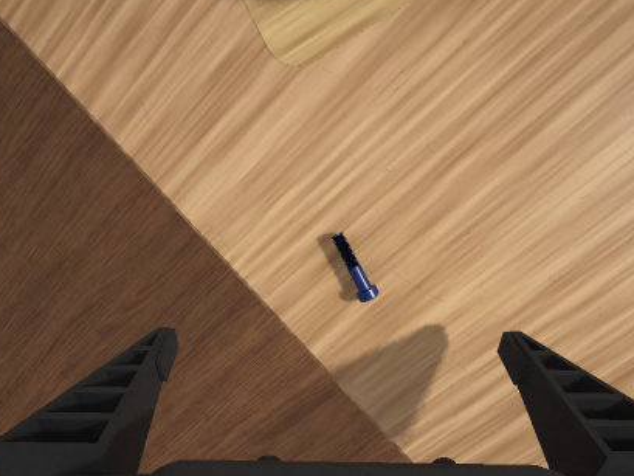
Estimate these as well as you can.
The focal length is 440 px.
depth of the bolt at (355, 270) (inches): 6.1
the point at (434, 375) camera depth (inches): 6.4
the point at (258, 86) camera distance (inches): 6.2
